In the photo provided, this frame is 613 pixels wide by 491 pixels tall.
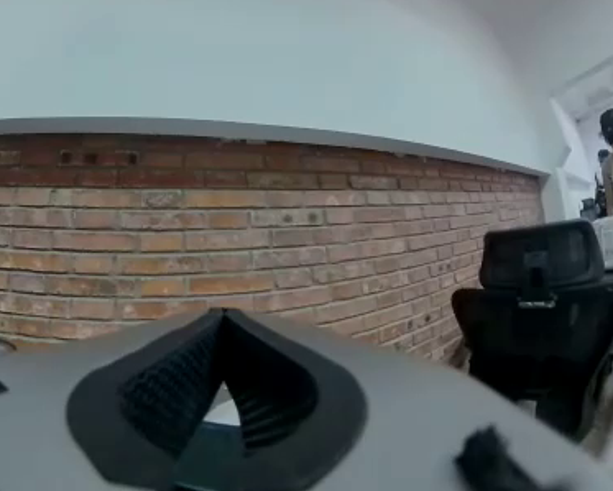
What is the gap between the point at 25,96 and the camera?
267 mm

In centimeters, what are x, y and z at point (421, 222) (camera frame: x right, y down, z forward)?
(47.2, -8.0, 104.2)

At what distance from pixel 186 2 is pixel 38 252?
2.883 feet

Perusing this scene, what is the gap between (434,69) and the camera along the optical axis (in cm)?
102.7

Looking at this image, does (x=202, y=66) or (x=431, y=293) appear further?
(x=431, y=293)

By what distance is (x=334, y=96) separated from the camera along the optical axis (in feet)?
2.27

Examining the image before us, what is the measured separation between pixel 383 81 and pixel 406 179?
0.40 meters

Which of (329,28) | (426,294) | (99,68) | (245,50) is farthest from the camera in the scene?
(426,294)

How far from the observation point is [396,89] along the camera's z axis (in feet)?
2.78

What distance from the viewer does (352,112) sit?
719 millimetres

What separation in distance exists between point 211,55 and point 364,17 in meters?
0.79

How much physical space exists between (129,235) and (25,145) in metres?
0.43

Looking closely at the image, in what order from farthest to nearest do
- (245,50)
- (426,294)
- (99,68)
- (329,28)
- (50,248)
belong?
(426,294)
(329,28)
(245,50)
(50,248)
(99,68)

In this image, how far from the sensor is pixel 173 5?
17.73 inches

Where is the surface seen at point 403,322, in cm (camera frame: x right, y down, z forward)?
(36.4, 28.9, 96.6)

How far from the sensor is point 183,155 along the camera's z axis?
1.955 feet

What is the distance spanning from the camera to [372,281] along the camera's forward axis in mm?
895

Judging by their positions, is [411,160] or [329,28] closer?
[329,28]

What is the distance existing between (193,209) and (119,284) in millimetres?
281

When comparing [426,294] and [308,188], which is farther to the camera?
[426,294]

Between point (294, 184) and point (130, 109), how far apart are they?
51.8 centimetres

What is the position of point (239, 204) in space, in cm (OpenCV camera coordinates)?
(-18.6, -11.3, 67.5)

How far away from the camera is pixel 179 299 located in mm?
592
